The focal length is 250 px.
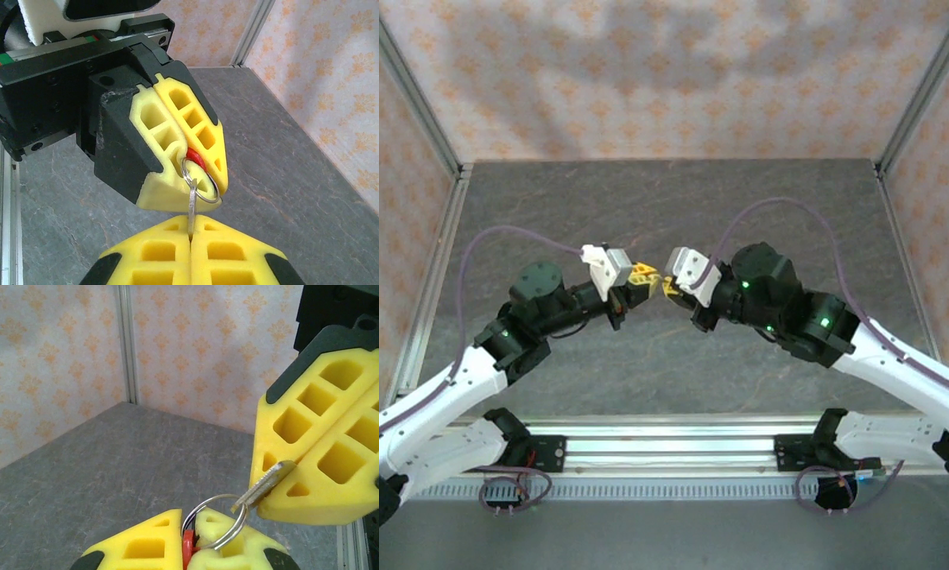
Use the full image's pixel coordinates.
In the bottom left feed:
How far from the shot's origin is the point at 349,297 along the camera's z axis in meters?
0.097

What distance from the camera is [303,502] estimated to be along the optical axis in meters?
0.076

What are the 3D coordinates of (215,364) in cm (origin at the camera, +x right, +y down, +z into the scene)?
(7.8, -19.1, 74.5)

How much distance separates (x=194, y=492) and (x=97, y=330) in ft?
1.837

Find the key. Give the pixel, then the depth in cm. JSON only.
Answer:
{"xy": [265, 486], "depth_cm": 7.7}

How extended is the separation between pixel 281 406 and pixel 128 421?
0.724 meters

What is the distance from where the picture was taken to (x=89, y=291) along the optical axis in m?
0.675

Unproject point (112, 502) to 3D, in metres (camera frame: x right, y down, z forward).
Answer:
(-0.153, 0.150, 0.487)

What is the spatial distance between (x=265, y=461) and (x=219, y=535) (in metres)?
0.030

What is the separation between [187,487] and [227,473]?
0.342 feet

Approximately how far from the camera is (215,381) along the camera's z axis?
0.769 meters

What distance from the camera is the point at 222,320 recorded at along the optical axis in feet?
2.232

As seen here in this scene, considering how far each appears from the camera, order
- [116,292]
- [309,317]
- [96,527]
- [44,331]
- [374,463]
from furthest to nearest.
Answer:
[116,292] > [44,331] > [96,527] > [309,317] > [374,463]

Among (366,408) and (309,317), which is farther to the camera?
(309,317)

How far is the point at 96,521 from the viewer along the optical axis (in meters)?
0.447

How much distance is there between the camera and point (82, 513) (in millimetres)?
461

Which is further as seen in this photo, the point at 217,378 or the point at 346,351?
the point at 217,378

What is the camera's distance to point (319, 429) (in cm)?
8.0

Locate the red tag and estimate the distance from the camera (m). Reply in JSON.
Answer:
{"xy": [188, 550], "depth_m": 0.070}

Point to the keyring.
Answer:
[216, 496]
